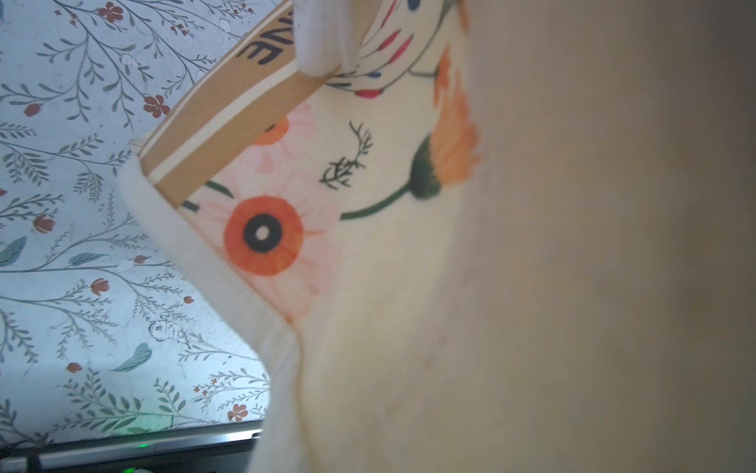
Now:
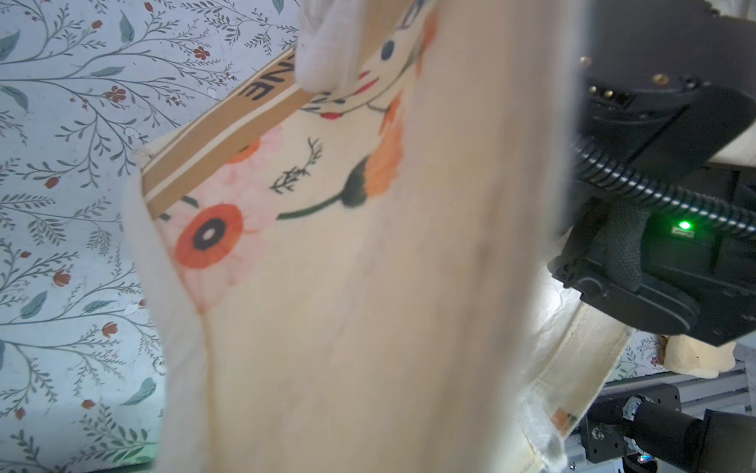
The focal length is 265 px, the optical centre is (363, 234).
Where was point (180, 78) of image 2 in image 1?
[188, 3]
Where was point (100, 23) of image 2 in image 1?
out of view
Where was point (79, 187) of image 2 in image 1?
[66, 119]
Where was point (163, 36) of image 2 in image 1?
out of view
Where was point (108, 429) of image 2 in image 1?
[96, 396]
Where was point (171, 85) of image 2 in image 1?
[177, 10]
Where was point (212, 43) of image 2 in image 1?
out of view
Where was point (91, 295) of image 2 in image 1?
[78, 246]
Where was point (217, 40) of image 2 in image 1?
out of view
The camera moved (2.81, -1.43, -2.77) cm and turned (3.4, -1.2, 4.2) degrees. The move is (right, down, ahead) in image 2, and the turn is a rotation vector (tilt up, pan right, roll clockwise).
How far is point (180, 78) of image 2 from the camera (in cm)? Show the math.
Same point in image 1: (188, 3)
Lens distortion: small, but non-square pixels can throw off triangulation
Depth ≈ 27.6 cm
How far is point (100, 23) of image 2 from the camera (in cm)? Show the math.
Same point in image 1: out of view, so can't triangulate
Depth ≈ 26.2 cm
